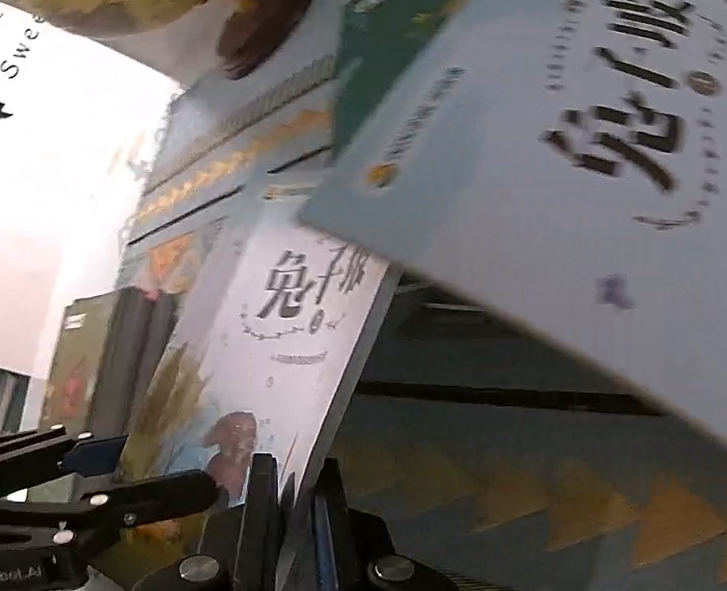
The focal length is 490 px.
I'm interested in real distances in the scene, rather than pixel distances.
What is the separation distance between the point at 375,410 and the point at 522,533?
0.076 meters

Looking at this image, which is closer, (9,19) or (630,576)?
(630,576)

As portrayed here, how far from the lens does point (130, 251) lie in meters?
0.460

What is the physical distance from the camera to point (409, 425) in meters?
0.171

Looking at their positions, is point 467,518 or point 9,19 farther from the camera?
point 9,19

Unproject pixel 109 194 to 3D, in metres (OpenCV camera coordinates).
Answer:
(-0.355, -0.152, 0.627)

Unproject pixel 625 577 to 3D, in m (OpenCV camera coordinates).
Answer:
(0.075, 0.072, 0.103)

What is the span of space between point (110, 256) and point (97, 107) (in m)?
1.415

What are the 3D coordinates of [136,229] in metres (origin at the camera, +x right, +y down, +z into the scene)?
(-0.231, -0.072, 0.467)

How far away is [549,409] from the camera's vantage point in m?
0.139

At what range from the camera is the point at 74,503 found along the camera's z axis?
144mm

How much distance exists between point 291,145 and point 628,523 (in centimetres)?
26.7

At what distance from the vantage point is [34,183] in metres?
1.392

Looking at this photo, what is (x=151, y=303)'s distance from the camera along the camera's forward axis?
1.076 ft

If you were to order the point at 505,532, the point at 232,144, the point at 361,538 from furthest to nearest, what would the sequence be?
the point at 232,144, the point at 505,532, the point at 361,538

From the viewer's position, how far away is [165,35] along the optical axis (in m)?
0.542

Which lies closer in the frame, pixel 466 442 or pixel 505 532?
pixel 505 532

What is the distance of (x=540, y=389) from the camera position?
143 mm

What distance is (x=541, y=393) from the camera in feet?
0.467

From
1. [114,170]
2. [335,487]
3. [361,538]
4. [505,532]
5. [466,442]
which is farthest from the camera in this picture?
[114,170]

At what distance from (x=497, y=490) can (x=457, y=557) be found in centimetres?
2.5

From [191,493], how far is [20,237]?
162.4 centimetres

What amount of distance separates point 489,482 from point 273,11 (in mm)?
388
